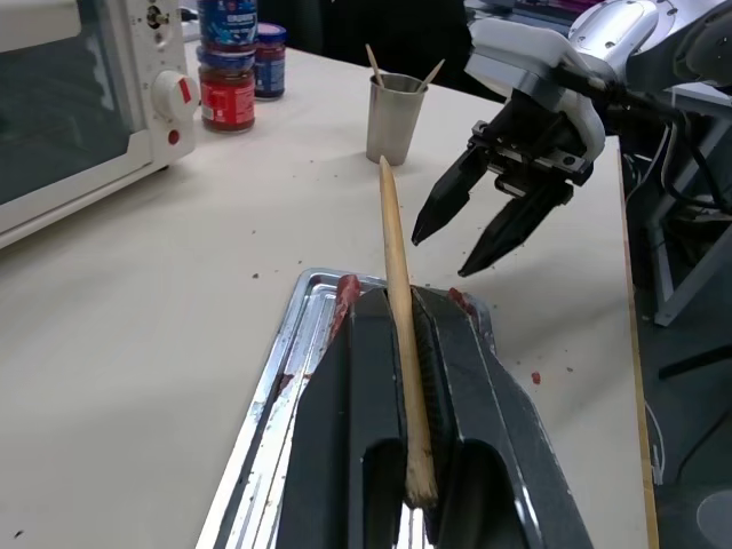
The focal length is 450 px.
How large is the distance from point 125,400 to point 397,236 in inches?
8.23

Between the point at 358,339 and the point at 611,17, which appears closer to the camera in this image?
the point at 358,339

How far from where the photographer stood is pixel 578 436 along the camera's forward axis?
0.28 meters

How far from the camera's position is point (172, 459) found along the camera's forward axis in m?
0.23

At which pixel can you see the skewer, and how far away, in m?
(398,262), 0.105 m

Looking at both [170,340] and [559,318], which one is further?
[559,318]

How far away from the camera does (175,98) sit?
35.7 cm

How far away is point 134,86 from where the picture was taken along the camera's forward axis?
1.117 feet

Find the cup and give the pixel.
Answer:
(395, 116)

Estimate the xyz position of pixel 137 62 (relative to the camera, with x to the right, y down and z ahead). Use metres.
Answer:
(-0.167, -0.159, 0.331)

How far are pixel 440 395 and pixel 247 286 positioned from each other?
28.7 centimetres

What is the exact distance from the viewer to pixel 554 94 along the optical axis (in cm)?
23.4

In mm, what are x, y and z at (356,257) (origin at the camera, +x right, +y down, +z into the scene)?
(-6, -16, 379)

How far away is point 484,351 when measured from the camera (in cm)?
7.2

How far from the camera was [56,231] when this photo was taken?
1.164ft

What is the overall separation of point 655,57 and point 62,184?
40.3 cm

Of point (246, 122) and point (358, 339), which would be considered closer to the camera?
point (358, 339)

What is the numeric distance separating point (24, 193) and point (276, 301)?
18.7 cm

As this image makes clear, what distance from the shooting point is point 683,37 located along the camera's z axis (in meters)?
0.24
